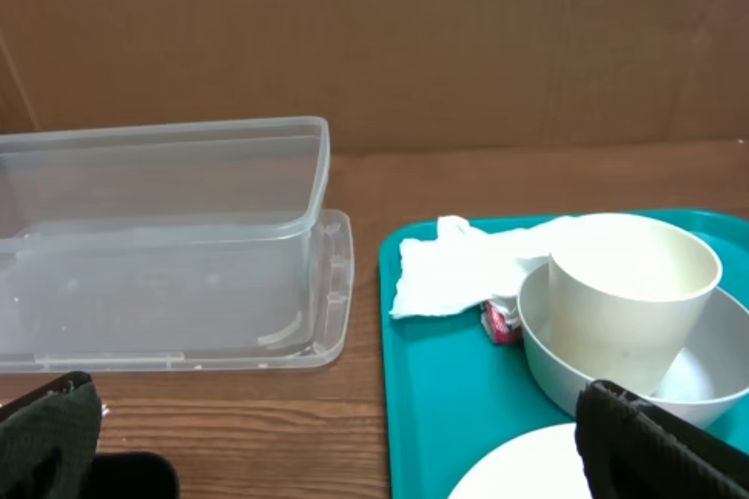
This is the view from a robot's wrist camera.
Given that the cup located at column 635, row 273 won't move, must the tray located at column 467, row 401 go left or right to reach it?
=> right
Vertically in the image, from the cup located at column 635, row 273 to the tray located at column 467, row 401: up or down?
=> down
